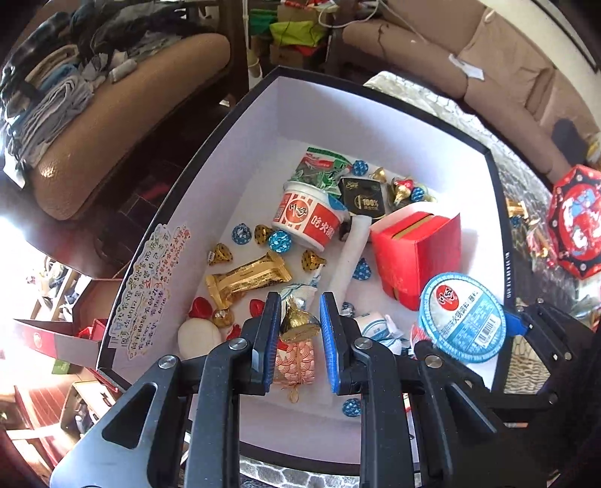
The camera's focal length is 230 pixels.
1. Is the red-and-white sauce cup narrow enough to fit in the gripper, which opens to 0.04 m? True or false?
False.
2. Left or right: which way does the red carton at column 417, row 248 travel to reach the gold foil candy in this shot?
Left.
3. The red carton at column 417, row 248: which way does the red-and-white sauce cup have to move to get there, right or left?
Right.
4. Is the gold foil candy a place that the red-and-white sauce cup reaches by moving closer to the camera or farther from the camera?
Closer.
5. In the frame, which way do you look from the red-and-white sauce cup to find the gold foil candy: down or up?
Down.
6. Depth from the camera, the gold foil candy as reference: is the red carton at column 417, row 248 farther or closer?
Farther.
